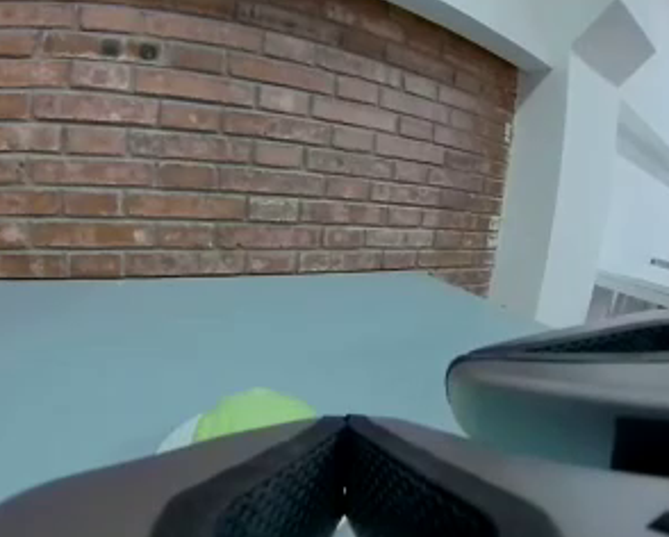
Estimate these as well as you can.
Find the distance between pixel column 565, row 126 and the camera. Somewhere near 0.833 m.
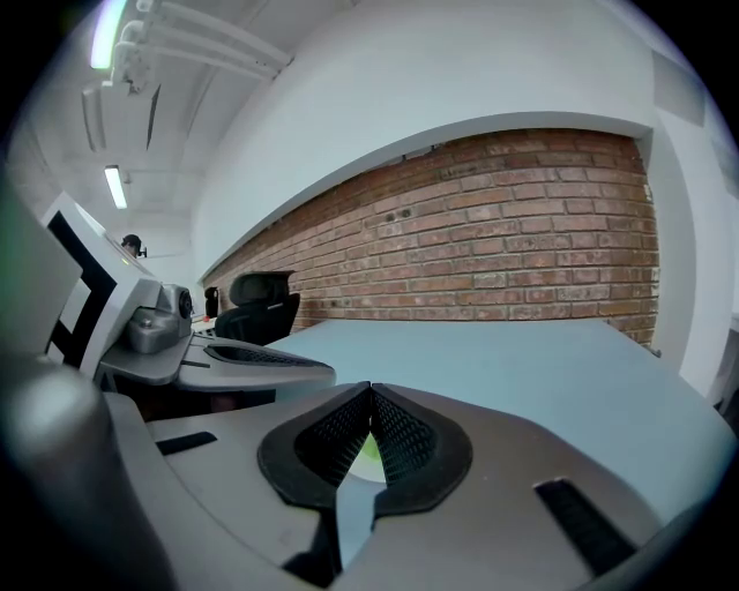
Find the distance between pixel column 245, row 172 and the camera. Somewhere near 1.002 m.
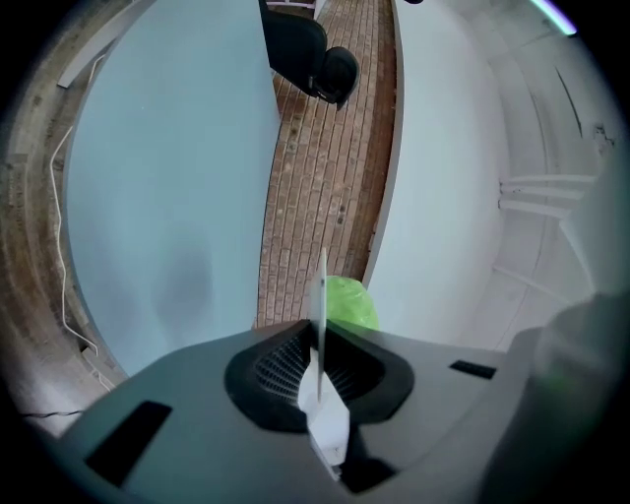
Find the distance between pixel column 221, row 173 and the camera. Somewhere near 0.288 m.
